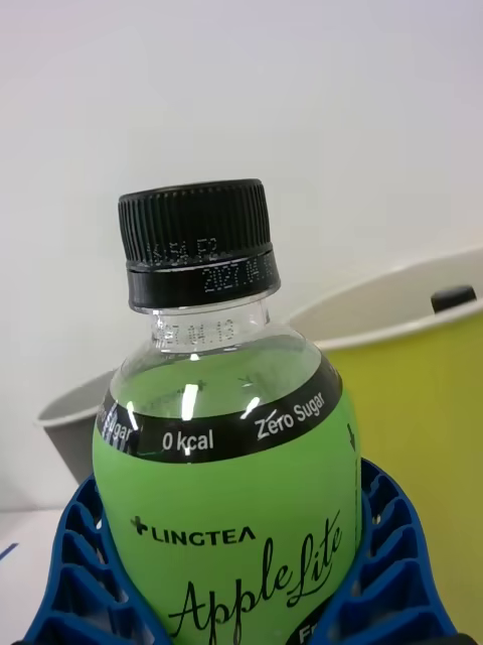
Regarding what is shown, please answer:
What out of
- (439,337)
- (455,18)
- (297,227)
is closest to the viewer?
(439,337)

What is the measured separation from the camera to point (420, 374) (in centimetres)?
20.0

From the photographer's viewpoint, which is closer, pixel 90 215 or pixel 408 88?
pixel 408 88

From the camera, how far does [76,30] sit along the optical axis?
0.408 metres

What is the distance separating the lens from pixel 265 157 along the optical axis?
15.18 inches

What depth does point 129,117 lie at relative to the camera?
427mm

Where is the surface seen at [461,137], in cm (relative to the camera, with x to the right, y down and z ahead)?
(17.9, -15.1, 31.7)

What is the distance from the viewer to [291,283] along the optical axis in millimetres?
413

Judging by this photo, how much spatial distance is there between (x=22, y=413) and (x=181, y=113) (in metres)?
0.520

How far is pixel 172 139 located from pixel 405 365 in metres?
0.345

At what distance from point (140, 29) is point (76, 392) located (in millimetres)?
374

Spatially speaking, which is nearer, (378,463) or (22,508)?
(378,463)

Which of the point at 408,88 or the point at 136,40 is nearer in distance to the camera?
the point at 408,88

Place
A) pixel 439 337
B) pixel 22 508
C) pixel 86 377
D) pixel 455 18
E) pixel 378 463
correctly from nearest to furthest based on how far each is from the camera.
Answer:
pixel 439 337 < pixel 378 463 < pixel 455 18 < pixel 86 377 < pixel 22 508

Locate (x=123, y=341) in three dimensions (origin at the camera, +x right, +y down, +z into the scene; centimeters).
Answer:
(-15.5, 2.3, 52.4)

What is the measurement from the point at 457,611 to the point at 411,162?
0.334 metres

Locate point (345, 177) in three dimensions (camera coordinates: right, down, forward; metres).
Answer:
(0.097, -0.134, 0.361)

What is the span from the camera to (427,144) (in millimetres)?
328

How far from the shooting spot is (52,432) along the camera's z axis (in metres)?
0.324

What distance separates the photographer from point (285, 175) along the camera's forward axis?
1.255 ft

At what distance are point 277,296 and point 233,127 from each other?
17.5 cm

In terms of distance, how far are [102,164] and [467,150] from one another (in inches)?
14.58

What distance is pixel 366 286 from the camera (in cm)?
38.0
